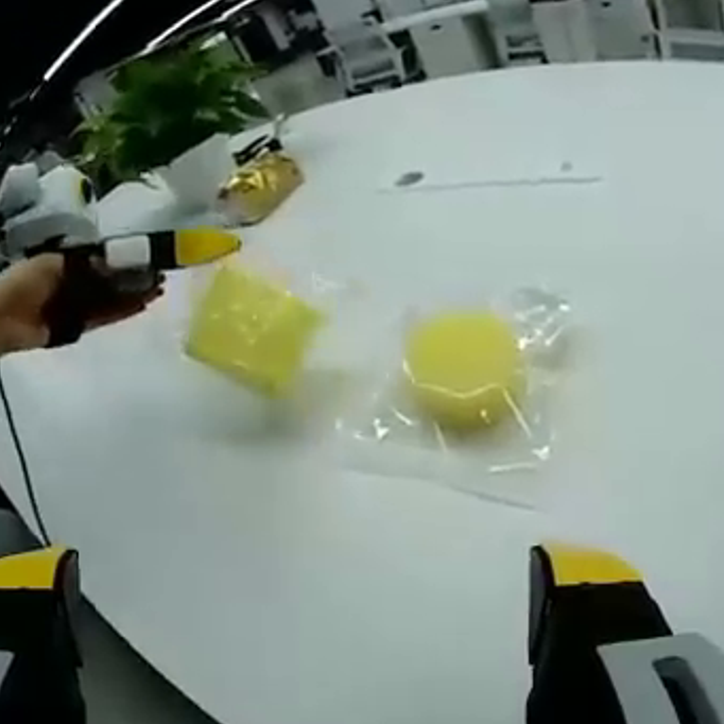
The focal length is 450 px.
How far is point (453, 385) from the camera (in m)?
0.263
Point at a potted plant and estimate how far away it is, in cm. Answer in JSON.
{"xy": [183, 98], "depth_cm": 69.3}
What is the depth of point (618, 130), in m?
0.437
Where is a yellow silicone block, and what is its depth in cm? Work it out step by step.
Pixel: (253, 332)
Edges: (201, 304), (305, 356)
Apparent size = √((305 - 201)² + (356 - 304)²) = 116 px
Actual size ≈ 8.8 cm
Distance from the camera = focal length · actual size / apparent size = 450 · 8.8 / 116 = 34.1 cm
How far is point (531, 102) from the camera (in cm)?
60.2
